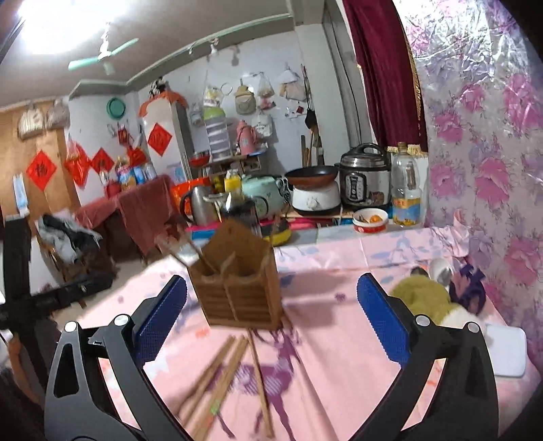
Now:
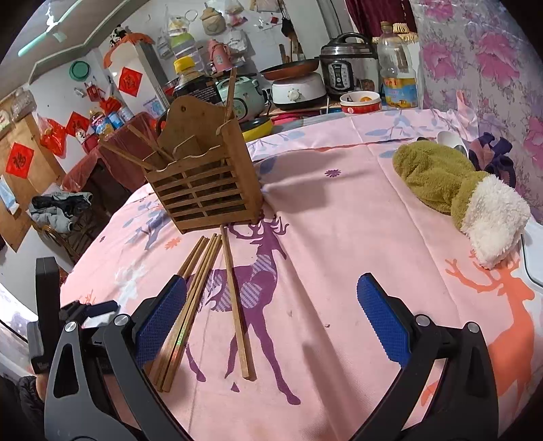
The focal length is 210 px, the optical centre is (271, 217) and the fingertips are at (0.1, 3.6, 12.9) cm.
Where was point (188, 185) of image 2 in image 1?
[227, 296]
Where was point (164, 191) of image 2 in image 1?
[204, 294]
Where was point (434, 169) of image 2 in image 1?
[417, 304]
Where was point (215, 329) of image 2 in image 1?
[245, 406]
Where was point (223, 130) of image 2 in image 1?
[265, 266]
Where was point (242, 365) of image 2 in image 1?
[266, 429]
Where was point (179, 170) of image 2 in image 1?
[222, 283]
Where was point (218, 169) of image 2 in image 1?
[256, 292]
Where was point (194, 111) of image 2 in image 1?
[239, 236]
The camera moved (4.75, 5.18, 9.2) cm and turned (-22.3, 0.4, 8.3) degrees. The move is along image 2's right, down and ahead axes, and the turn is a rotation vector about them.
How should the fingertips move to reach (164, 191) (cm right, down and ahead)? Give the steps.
Same point in image 1: (204, 294)
Lens distortion: too large to triangulate
Depth ≈ 28.2 cm
Right of the camera ≈ -16.1 cm
Down from the camera ≈ -3.8 cm
From the fingertips = (right, down, depth) − fingertips = (-16.1, -3.8, 28.2) − (0.1, 3.6, 12.9) = (-16.2, -7.4, 15.3) cm
Would closing now pinch that exact spot? no
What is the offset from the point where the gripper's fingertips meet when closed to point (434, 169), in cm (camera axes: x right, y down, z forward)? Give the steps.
Same point in image 1: (417, 304)
Lens distortion: too large to triangulate
Depth ≈ 17.7 cm
Right of the camera ≈ 18.2 cm
Down from the camera ≈ -5.3 cm
From the fingertips = (right, down, depth) − fingertips = (18.2, -5.3, 17.7) − (0.1, 3.6, 12.9) = (18.1, -8.9, 4.8) cm
Would closing now pinch that exact spot? no
